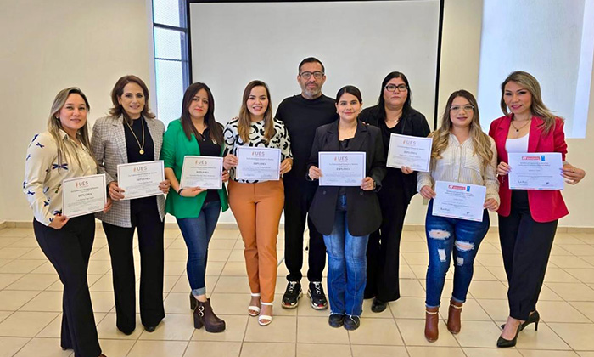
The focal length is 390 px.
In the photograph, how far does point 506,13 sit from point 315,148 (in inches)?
143

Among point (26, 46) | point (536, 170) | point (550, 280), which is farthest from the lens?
point (26, 46)

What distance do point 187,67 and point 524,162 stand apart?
3717 mm

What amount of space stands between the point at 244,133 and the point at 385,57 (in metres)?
2.47

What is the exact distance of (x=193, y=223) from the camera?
92.6 inches

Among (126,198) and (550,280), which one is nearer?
(126,198)

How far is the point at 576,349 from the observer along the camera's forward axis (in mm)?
2311

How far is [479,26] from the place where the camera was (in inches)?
167

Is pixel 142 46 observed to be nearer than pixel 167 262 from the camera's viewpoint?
No

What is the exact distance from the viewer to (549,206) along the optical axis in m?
2.13

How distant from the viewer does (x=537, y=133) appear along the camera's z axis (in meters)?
2.14

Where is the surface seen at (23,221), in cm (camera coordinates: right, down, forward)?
(-338, 53, 479)

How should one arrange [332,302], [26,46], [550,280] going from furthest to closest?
[26,46], [550,280], [332,302]

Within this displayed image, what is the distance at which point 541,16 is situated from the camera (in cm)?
449

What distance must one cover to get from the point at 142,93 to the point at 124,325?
1429mm

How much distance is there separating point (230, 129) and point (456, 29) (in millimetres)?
3147

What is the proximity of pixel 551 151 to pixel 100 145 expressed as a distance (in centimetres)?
250

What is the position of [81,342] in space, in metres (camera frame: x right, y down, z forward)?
(-1.12, 0.84, 2.00)

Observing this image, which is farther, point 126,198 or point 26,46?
point 26,46

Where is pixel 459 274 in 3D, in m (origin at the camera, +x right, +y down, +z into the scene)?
(0.97, 0.57, 2.33)

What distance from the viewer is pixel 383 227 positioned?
266 cm

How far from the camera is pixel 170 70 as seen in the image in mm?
4547

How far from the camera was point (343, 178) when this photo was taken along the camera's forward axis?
2.27 meters
